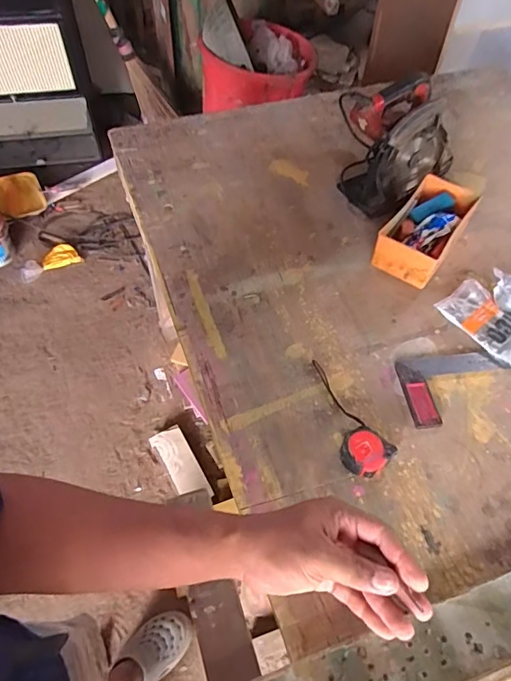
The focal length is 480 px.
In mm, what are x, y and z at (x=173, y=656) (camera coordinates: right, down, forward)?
(-212, 820, 1242)

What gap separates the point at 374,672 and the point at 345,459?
0.253 m

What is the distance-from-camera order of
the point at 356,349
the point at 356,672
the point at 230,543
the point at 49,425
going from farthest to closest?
the point at 49,425 > the point at 356,349 > the point at 356,672 > the point at 230,543

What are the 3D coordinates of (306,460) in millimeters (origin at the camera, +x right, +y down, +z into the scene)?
(77, 181, 721)

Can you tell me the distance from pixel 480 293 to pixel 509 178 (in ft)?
1.555

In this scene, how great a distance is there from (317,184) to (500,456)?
702 mm

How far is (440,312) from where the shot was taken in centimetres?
88.2

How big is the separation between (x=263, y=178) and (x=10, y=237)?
5.278 ft

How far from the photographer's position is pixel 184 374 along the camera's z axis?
1.596 meters

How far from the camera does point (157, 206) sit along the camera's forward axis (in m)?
1.070

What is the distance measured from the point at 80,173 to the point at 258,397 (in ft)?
7.037

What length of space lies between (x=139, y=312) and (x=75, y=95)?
3.799 feet

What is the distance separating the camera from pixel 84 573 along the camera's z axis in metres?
0.407

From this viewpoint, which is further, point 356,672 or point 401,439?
point 401,439

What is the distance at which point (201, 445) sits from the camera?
5.202 ft

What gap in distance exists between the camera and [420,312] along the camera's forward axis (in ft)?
2.959

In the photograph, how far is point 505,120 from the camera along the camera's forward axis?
4.418ft

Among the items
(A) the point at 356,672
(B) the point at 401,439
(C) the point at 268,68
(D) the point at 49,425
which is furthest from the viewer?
(C) the point at 268,68

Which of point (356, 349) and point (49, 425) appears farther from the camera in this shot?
point (49, 425)

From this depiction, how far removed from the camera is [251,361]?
32.35 inches

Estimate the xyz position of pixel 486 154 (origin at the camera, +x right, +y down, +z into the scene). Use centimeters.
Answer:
(59.5, -47.9, 122.9)

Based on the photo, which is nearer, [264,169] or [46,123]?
[264,169]

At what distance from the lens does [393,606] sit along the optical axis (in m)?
0.375
